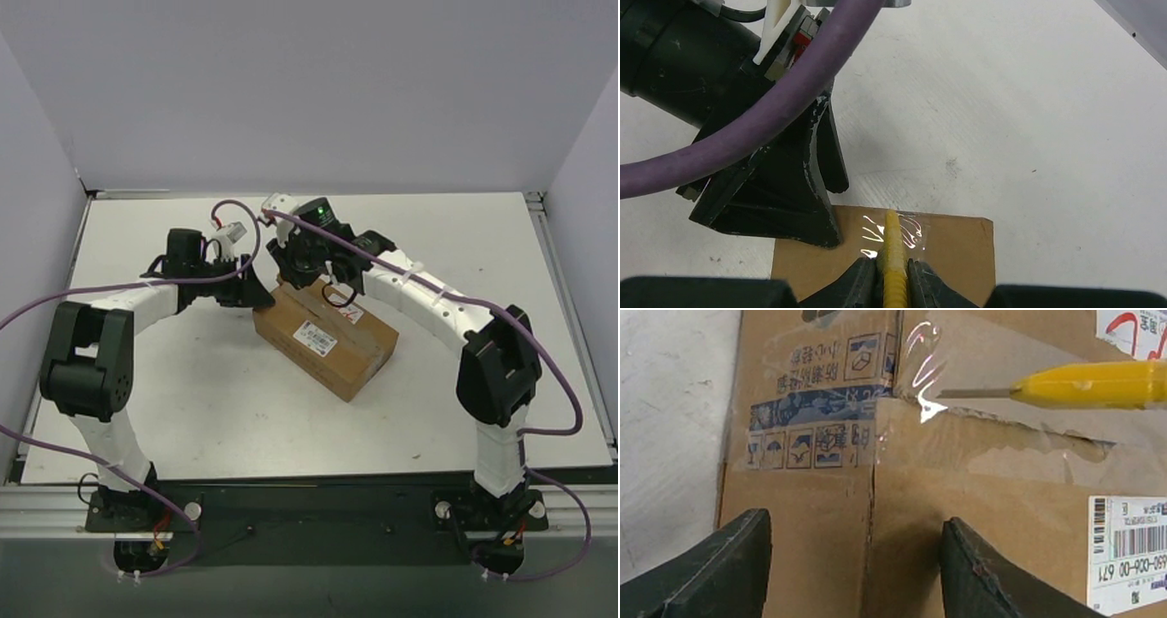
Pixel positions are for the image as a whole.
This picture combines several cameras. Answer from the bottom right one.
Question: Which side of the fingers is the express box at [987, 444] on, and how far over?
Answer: right: 0.039 meters

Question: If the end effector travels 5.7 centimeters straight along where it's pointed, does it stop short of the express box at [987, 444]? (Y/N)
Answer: N

